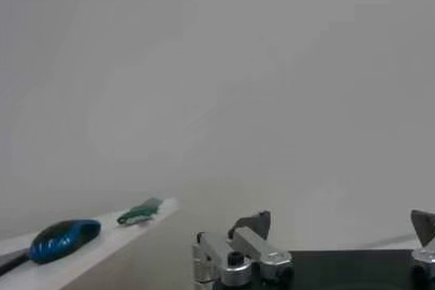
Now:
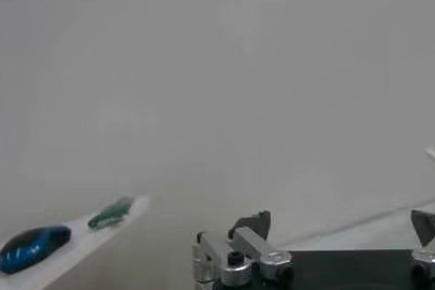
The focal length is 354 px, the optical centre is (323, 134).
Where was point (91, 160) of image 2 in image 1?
[127, 157]
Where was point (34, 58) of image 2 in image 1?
[82, 55]
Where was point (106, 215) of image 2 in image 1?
[135, 213]
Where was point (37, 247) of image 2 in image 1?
[67, 239]
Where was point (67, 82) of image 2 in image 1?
[110, 79]
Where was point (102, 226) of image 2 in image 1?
[131, 223]
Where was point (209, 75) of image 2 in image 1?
[246, 79]
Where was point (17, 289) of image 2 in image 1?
[46, 280]
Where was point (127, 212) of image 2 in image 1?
[155, 211]
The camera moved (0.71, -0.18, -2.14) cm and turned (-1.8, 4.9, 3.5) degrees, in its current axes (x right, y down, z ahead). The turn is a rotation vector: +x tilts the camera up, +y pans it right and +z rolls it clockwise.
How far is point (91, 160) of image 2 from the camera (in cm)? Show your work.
Same point in image 1: (127, 157)
Lens distortion: small
Without the rotation = (127, 157) rotated by (1.8, -4.9, -3.5) degrees = (87, 160)
Disparity in x = 87 - 91 = -4 px, too small to triangulate
Depth ≈ 64.3 cm
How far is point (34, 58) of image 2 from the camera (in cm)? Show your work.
Same point in image 1: (82, 55)
Lens distortion: small
Without the rotation = (82, 55) rotated by (1.8, -4.9, -3.5) degrees = (28, 55)
Disparity in x = 28 - 34 = -6 px, too small to triangulate
Depth ≈ 60.0 cm
